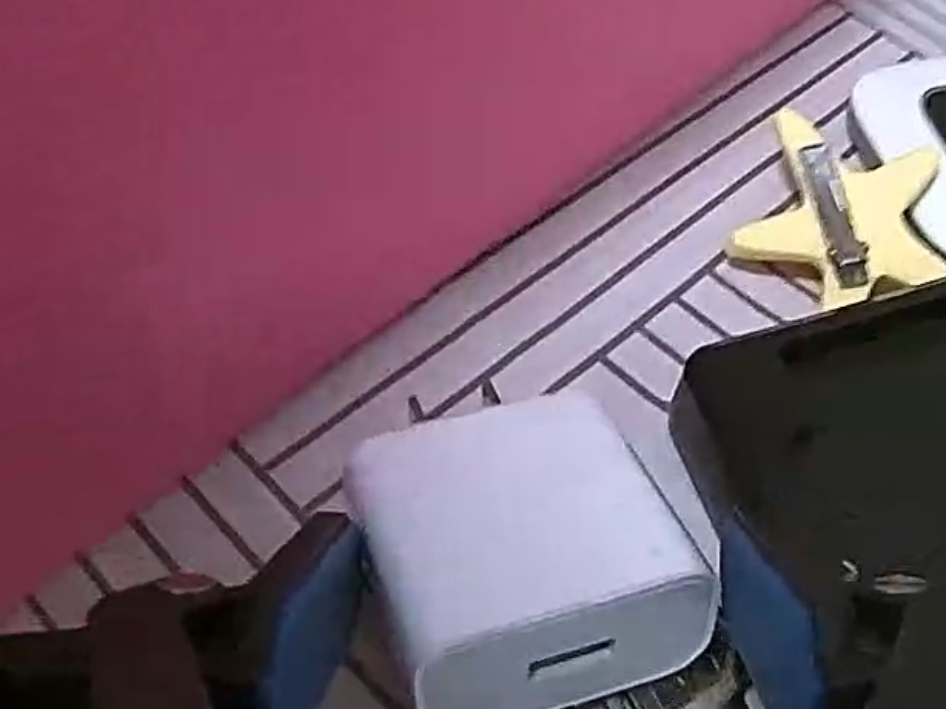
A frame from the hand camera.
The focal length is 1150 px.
### Dragging the mouse pointer from the white charger block at column 529, row 552 to the yellow star clip in this image, which way would it move, left or right?
right

### Explaining to a person looking back at the camera: is the white charger block at column 529, row 552 on their left or right relative to the yellow star clip?
right

### In a y-up frame laid over the photo, is the y component of the offset vector from the white charger block at column 529, row 552 toward the yellow star clip positive or negative?
positive

### Would it be wrong to say the part of the pink box at column 241, row 79 is in the left half of the picture?
no

